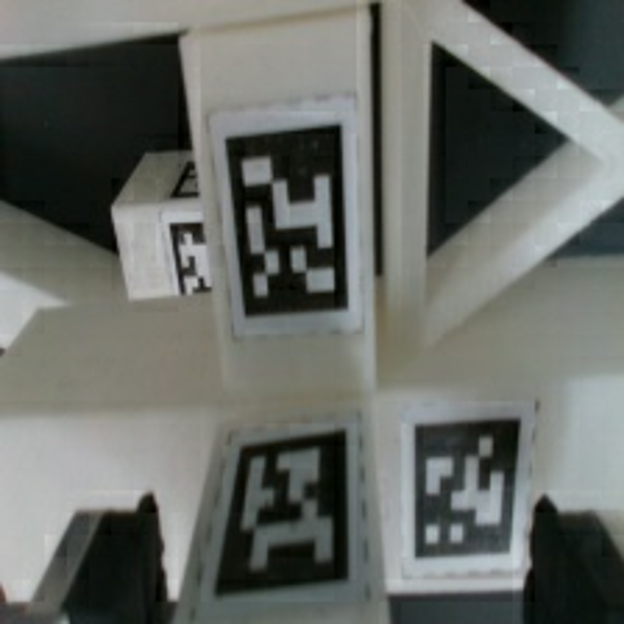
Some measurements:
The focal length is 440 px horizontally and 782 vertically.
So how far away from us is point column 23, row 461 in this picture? about 8.3 cm
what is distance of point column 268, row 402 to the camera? about 8.8 cm
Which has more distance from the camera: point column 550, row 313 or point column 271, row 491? point column 550, row 313
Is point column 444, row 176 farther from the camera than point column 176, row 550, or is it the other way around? point column 444, row 176
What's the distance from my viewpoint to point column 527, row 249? about 8.8 cm
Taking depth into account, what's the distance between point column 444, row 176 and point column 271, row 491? about 12.4 cm
